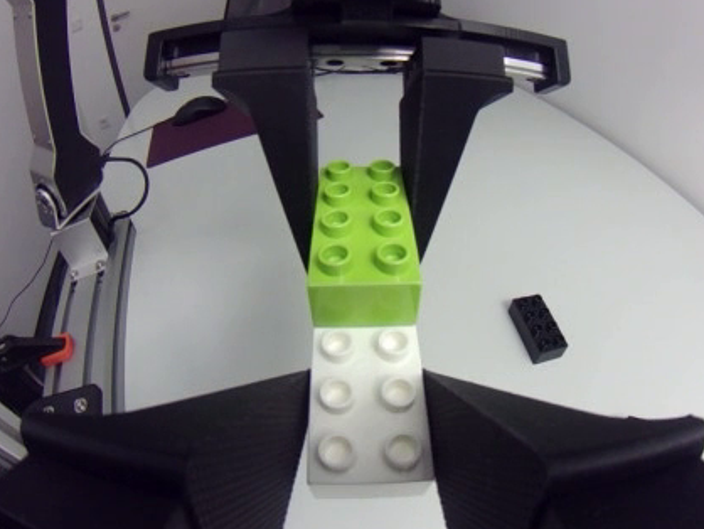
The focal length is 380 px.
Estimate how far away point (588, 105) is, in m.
0.668
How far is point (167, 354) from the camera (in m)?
0.326
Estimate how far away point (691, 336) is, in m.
0.318
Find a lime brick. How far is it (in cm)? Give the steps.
Position in the image: (364, 283)
Edges: (312, 243), (415, 243)
Size in the image = 415 - 312 = 103 px
Actual size ≈ 3.1 cm
Distance = focal length × actual size / size in the image = 380 × 3.1 / 103 = 11.4 cm
